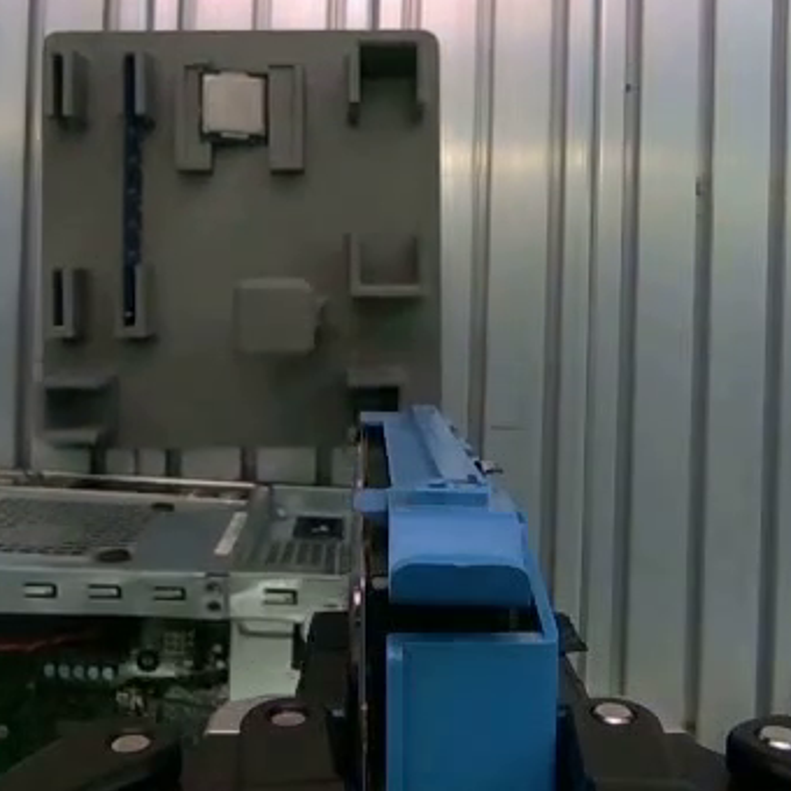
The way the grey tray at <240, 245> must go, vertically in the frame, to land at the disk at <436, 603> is down.
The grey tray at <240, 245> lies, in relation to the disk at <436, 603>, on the left side of it in the image.
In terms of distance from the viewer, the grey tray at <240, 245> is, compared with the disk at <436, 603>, farther.
